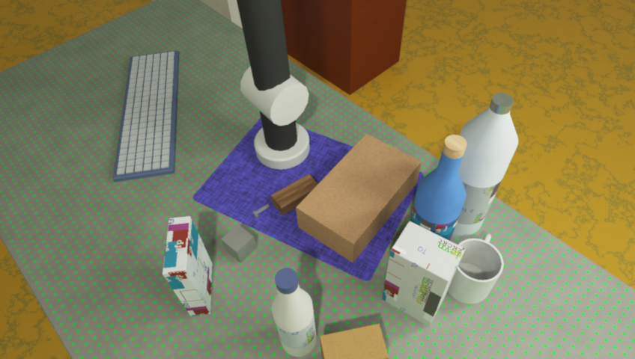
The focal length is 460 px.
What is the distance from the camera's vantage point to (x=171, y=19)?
138.5 centimetres

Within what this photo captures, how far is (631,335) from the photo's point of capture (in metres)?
0.76

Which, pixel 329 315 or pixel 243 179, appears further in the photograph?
pixel 243 179

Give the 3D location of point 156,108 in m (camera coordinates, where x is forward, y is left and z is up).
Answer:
(1.127, 0.393, 0.175)

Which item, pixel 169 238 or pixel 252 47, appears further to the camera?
pixel 252 47

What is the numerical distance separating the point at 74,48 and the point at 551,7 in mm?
2266

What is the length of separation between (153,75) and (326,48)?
3.130 ft

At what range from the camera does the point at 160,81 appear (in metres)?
1.19

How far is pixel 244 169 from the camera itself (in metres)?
1.01

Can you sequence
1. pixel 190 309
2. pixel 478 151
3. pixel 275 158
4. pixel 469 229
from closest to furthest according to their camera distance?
pixel 478 151
pixel 190 309
pixel 469 229
pixel 275 158

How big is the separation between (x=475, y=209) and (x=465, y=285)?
0.456 feet

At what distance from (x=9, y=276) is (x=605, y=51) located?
2.65 metres

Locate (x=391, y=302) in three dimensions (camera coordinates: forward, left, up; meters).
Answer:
(0.805, -0.129, -0.215)

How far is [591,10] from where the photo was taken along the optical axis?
237.7 cm

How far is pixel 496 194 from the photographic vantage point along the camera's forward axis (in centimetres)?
169.3

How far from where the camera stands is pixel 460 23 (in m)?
2.35

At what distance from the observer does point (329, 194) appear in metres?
0.87
